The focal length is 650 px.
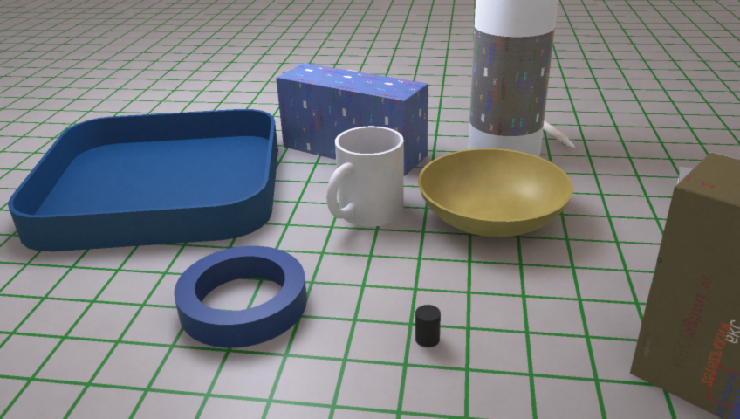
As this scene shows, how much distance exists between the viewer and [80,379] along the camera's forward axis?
0.492m

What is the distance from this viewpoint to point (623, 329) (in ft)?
1.711

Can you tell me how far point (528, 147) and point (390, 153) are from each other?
0.212 meters

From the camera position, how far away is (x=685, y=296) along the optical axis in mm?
424

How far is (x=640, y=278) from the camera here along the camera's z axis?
1.898ft

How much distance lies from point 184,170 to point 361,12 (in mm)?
765

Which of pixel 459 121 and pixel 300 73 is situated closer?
pixel 300 73

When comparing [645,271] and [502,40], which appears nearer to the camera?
[645,271]

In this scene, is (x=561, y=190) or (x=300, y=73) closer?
(x=561, y=190)

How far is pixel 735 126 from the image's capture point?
0.849m

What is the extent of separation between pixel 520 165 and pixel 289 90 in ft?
0.949

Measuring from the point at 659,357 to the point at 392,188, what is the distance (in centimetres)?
29.4

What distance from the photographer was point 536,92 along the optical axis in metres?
0.728

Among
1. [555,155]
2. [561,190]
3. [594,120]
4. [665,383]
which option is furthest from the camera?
[594,120]

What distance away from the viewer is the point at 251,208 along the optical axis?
0.651 meters

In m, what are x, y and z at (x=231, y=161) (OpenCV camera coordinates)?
(-0.170, -0.060, 0.798)

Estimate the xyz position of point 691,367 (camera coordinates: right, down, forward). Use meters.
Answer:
(0.219, 0.108, 0.442)

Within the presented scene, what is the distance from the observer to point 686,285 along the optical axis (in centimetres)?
42.0

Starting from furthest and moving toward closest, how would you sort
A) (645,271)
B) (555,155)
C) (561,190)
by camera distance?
(555,155) > (561,190) > (645,271)

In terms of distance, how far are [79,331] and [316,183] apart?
304 millimetres

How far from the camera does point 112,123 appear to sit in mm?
838

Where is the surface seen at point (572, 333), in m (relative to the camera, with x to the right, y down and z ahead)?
(0.162, 0.099, 0.519)

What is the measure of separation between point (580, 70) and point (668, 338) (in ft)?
2.285
